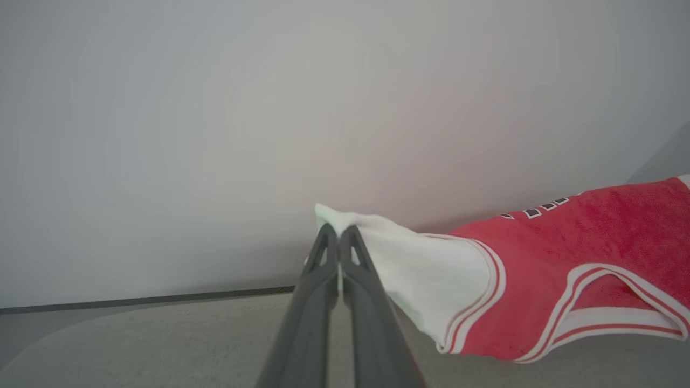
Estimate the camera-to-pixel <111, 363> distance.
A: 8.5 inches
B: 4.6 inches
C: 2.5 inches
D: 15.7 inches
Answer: A
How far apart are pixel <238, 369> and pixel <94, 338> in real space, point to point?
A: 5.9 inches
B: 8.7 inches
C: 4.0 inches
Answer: A
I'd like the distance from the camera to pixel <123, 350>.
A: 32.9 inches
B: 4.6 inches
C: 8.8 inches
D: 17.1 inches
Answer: C
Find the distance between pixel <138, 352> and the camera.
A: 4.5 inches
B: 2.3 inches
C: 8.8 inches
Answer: C
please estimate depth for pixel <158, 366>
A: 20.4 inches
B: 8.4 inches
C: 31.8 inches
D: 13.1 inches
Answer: B
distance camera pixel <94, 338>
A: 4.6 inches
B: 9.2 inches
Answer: B
